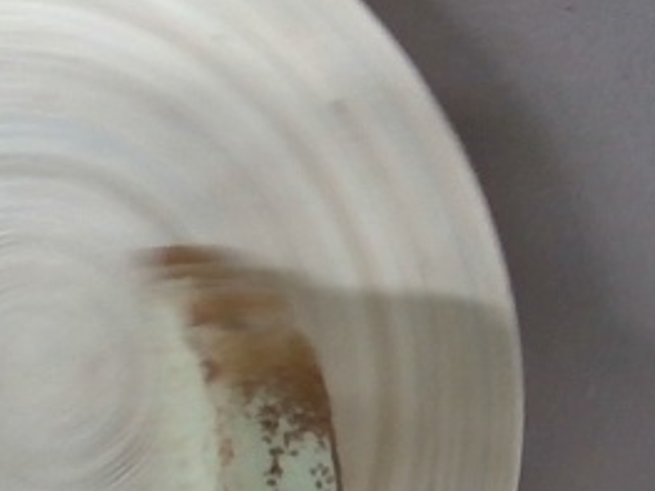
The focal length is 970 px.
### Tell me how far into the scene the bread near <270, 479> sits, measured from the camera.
Roughly 0.144 m.

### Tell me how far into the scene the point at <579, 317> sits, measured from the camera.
Roughly 0.264 m.

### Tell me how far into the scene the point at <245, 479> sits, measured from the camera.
Roughly 0.144 m.

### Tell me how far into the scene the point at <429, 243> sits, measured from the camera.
Roughly 0.244 m.

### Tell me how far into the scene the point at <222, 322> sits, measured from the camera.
Roughly 0.165 m.

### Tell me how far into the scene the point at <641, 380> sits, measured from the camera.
Roughly 0.262 m.

